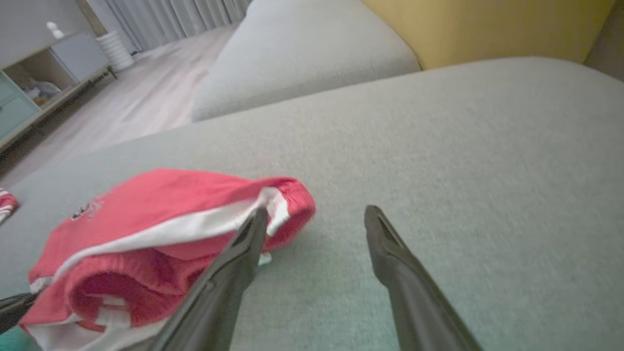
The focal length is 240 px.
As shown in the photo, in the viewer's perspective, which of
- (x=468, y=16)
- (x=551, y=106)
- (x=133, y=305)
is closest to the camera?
(x=133, y=305)

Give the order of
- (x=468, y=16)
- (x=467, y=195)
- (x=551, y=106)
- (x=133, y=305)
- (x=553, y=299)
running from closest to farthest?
(x=553, y=299), (x=133, y=305), (x=467, y=195), (x=551, y=106), (x=468, y=16)

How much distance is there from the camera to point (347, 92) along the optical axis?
0.359 metres

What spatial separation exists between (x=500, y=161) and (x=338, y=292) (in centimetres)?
18.3

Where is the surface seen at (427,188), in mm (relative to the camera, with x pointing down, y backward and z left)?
(-6, -206, -99)

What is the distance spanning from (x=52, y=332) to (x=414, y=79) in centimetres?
48.4

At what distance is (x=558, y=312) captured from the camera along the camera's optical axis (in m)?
0.135

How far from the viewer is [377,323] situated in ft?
0.504

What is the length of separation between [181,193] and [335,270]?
13.0 cm

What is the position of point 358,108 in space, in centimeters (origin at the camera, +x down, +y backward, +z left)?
(-11.5, -31.6, -6.0)

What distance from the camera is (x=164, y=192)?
18.7cm

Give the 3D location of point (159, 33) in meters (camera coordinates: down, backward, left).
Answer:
(-2.159, -3.110, 2.044)

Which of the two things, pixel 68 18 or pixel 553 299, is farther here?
pixel 68 18

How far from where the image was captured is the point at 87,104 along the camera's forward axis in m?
2.095

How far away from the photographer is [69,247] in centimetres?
17.8

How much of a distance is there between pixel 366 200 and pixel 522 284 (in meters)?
0.119

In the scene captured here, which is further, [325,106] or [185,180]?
[325,106]

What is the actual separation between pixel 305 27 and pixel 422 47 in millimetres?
349

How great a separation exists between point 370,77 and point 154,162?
0.438 meters

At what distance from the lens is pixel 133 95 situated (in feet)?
6.338

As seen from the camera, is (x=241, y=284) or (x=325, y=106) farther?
(x=325, y=106)

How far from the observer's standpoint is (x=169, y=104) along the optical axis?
5.201 feet

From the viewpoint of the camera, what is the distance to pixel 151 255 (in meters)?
0.159
